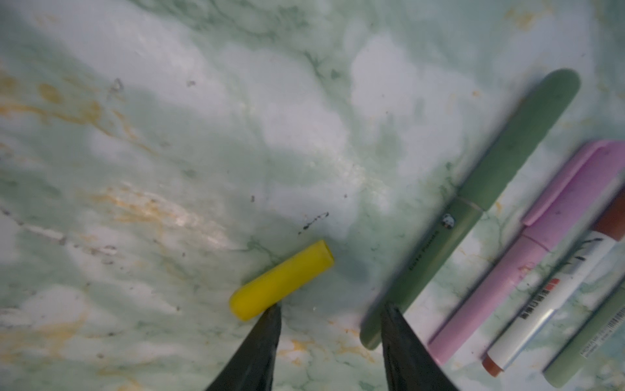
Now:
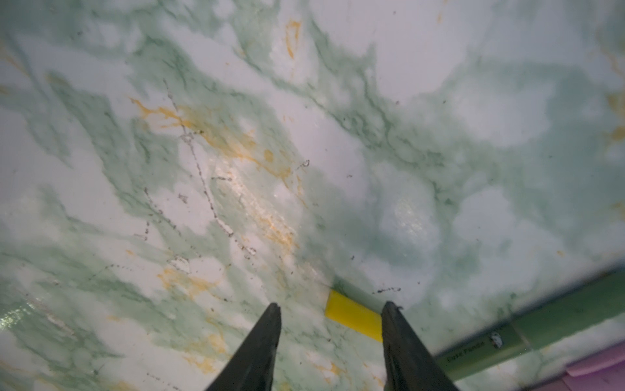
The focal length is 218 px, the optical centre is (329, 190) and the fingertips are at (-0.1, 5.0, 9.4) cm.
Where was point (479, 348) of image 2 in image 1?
[435, 239]
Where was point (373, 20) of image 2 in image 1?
out of view
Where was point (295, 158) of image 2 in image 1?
[96, 83]
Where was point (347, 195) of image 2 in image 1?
[203, 113]
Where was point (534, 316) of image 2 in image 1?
[474, 175]
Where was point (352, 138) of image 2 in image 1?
[166, 21]
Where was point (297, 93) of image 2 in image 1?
out of view
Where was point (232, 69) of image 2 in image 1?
out of view
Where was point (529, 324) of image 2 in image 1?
[472, 185]
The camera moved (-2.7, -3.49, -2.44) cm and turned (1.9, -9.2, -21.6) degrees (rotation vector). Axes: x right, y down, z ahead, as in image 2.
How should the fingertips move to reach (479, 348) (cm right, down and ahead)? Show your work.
In image 1: (435, 239)
Lens distortion: small, but non-square pixels can throw off triangulation
Depth by eye ~ 11.3 cm
Right of the camera ~ 7.7 cm
Down from the camera ~ 7.7 cm
Offset = (right, down, depth) - fingertips = (7.7, 7.7, 11.3) - (-0.1, 5.0, 9.4) = (7.8, 2.7, 1.9) cm
Between the fingers? no
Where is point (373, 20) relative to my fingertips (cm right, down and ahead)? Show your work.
In image 1: out of view, so can't triangulate
Depth by eye ~ 8.2 cm
Right of the camera ~ 1.6 cm
Down from the camera ~ -6.0 cm
Offset = (right, down, depth) - fingertips = (1.6, -6.0, 8.2) - (-0.1, 5.0, 9.4) = (1.7, -11.0, -1.2) cm
Between the fingers? no
